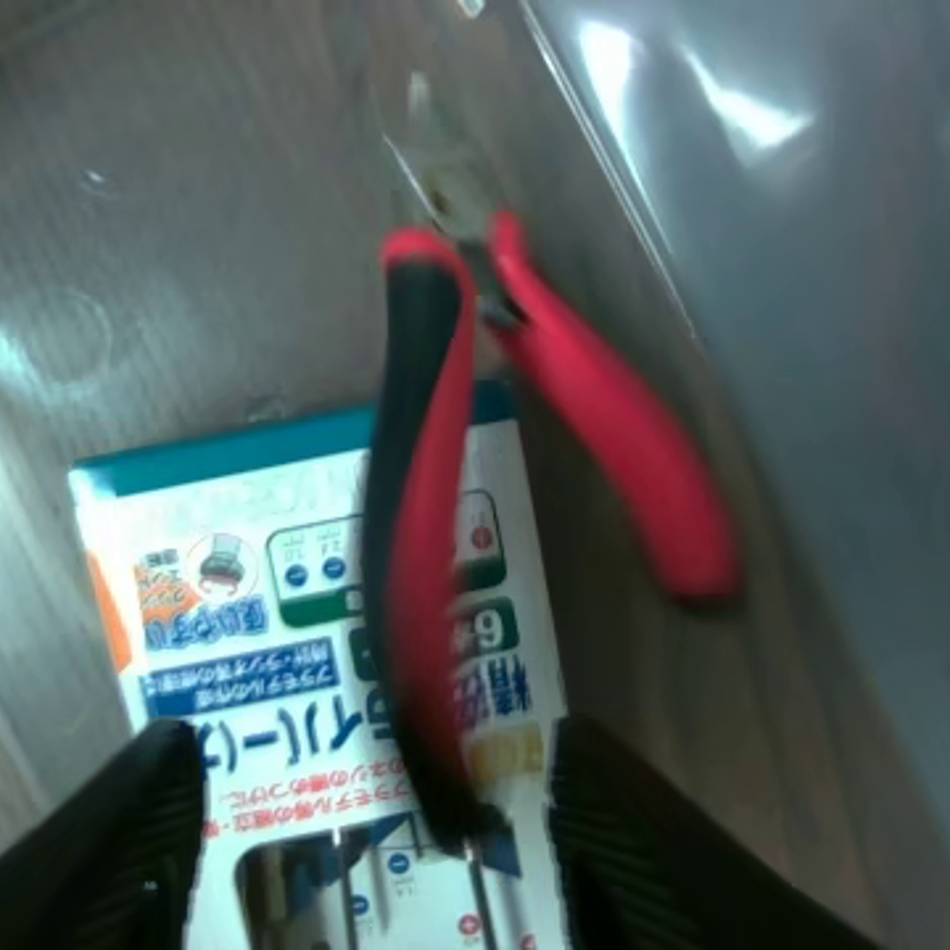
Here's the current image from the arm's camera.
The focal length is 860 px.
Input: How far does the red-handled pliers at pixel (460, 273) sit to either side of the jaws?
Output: Right by 17 millimetres.
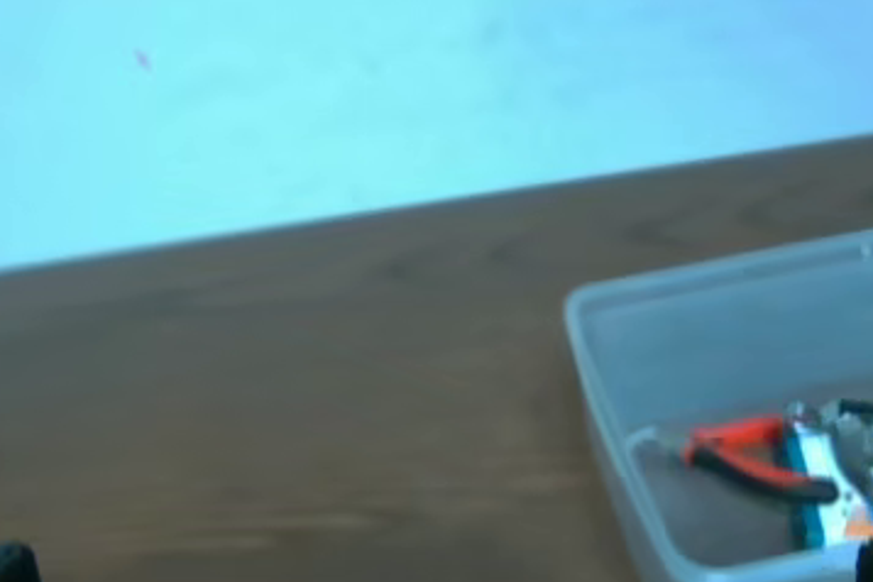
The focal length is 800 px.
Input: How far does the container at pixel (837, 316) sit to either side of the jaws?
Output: Right by 208 millimetres.
